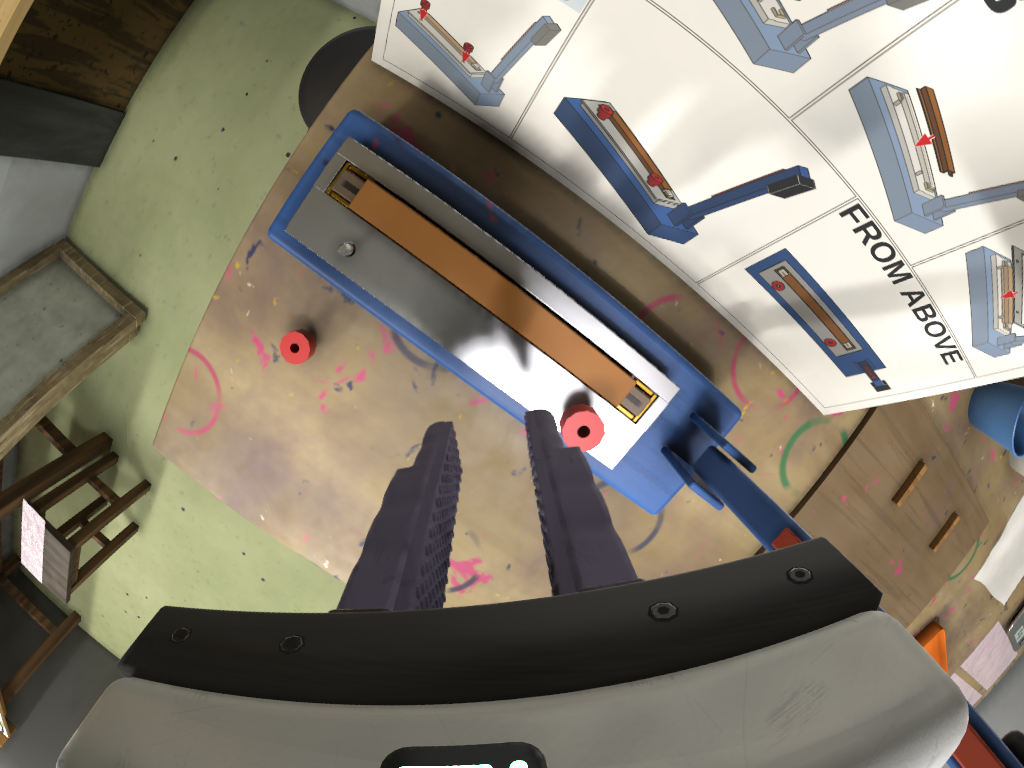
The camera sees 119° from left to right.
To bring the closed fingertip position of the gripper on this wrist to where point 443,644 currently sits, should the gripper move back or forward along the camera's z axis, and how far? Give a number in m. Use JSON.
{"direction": "back", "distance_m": 0.141}

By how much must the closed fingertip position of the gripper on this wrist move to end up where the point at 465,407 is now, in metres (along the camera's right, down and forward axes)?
(-0.023, -0.009, 0.125)

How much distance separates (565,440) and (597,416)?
20 mm

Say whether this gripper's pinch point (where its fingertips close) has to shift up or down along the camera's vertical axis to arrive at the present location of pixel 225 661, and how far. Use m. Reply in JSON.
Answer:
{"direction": "down", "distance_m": 0.020}

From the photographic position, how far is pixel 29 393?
806 millimetres

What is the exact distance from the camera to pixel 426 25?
22.2 centimetres

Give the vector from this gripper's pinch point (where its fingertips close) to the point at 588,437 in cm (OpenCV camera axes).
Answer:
(4.6, 0.2, 3.7)

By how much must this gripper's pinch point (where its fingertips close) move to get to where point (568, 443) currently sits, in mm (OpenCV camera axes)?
(36, 5, 37)

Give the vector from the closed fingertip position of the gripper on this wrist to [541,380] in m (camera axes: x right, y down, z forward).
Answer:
(0.024, -0.026, 0.051)

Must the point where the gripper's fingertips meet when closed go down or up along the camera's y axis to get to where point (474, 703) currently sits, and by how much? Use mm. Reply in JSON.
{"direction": "down", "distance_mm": 17}

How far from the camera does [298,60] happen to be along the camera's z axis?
3.331 feet

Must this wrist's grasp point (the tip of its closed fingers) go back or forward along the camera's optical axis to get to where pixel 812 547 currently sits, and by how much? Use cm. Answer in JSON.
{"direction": "back", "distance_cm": 13.5}

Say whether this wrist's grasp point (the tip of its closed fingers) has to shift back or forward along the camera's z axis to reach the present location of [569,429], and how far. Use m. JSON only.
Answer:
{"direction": "forward", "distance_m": 0.035}

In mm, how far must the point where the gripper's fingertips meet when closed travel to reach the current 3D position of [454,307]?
78

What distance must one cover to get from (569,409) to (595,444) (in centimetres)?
2.2

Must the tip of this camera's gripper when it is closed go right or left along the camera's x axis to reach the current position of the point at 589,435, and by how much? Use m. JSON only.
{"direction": "right", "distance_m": 0.047}

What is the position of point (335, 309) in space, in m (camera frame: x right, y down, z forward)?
(-0.118, -0.050, 0.311)

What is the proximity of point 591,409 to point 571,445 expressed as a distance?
2.1 centimetres

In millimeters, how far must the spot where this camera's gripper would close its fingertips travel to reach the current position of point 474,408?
126

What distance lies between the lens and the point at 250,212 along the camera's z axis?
3.666 ft
